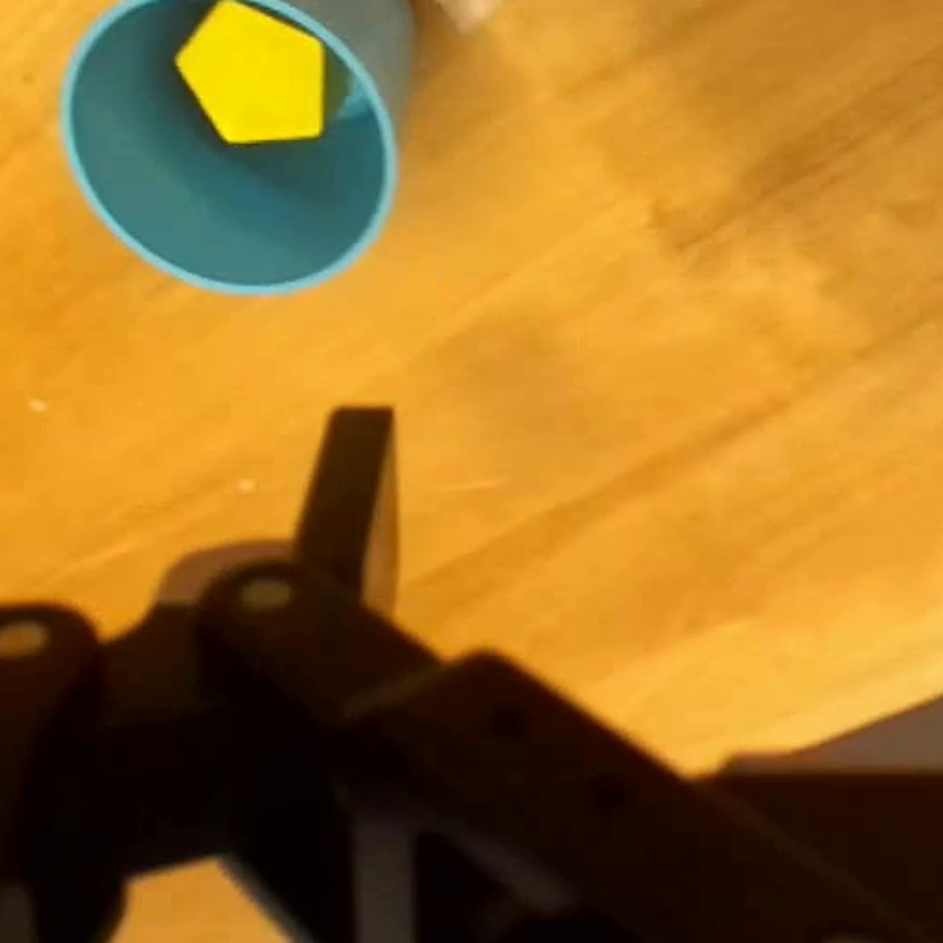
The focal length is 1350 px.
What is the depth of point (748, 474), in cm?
45.0
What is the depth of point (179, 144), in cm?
34.9
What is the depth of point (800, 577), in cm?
47.4
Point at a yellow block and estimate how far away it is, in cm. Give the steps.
Position in the image: (251, 58)
Opposite edges: (179, 71), (325, 71)
Apparent size = 325 - 179 = 146 px
Actual size: about 3.8 cm
Depth = focal length * actual size / apparent size = 1350 * 3.8 / 146 = 35.1 cm
